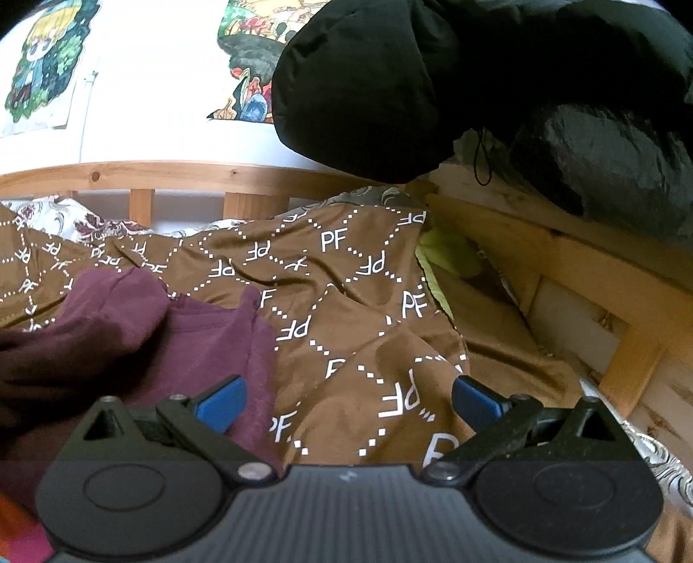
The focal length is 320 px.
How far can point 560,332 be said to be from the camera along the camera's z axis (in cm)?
31.8

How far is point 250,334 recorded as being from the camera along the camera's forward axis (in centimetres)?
27.1

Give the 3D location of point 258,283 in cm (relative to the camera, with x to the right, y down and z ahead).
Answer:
(-10.7, -1.9, 36.5)

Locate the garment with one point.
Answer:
(130, 329)

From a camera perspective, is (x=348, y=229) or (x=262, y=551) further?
(x=348, y=229)

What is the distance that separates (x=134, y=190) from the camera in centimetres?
47.3

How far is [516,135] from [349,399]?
30.7 centimetres

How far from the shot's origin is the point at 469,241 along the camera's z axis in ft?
1.37

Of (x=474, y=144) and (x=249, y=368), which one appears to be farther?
(x=474, y=144)

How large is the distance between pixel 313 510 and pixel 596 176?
0.982ft

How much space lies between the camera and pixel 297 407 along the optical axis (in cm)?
22.8

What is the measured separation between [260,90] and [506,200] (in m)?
0.51

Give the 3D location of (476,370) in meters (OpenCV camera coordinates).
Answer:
(0.110, 0.061, 0.257)

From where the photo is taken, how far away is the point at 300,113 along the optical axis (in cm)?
31.4

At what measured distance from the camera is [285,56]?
0.991 ft

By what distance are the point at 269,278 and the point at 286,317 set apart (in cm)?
6.5

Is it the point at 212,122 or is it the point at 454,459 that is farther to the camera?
the point at 212,122

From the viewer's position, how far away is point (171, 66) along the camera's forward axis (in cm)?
44.4
